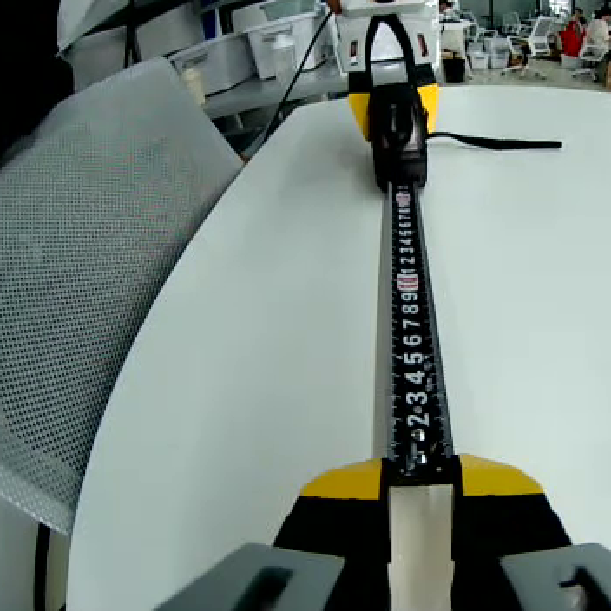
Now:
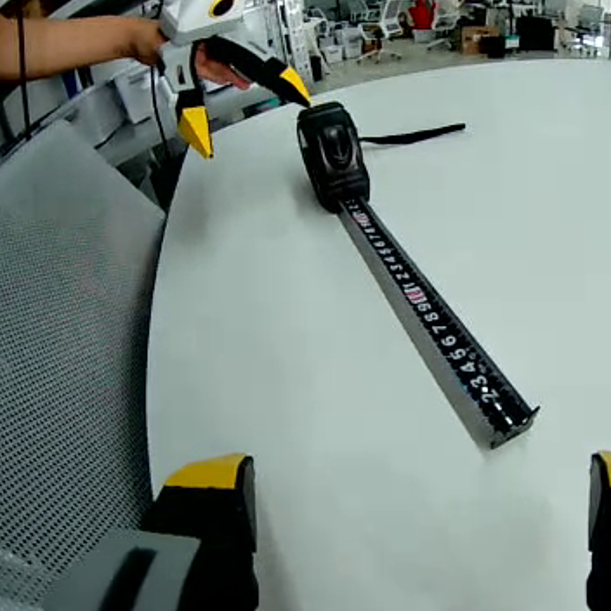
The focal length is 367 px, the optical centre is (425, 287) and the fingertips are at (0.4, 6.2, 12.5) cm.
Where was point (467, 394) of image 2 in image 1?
[391, 408]
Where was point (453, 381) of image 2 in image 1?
[393, 387]
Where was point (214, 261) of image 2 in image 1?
[260, 215]
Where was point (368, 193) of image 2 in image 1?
[423, 179]
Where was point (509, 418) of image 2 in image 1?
[423, 456]
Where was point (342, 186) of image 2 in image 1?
[397, 165]
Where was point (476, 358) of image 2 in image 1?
[429, 370]
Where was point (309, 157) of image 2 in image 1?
[372, 129]
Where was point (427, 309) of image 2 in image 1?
[411, 300]
